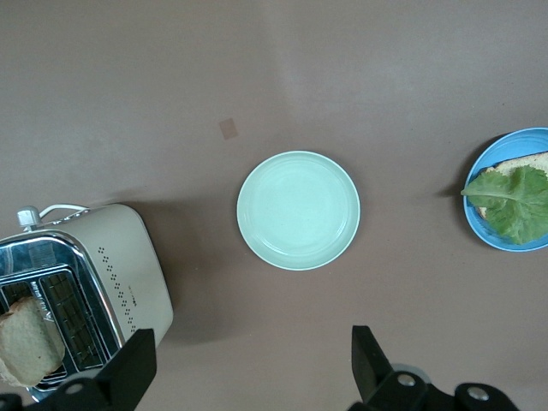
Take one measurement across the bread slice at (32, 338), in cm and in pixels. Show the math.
Actual size ≈ 10.7 cm
Edges: (32, 296), (32, 385)
Size in the image = 385 − 296 = 89 px
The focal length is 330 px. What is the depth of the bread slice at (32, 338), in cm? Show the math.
Distance = focal length × actual size / size in the image = 330 × 10.7 / 89 = 39.7 cm
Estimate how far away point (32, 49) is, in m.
0.518
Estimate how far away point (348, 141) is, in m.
0.531
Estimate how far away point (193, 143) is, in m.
0.542
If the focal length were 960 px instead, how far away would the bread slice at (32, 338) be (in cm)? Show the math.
Distance = focal length × actual size / size in the image = 960 × 10.7 / 89 = 115.4 cm
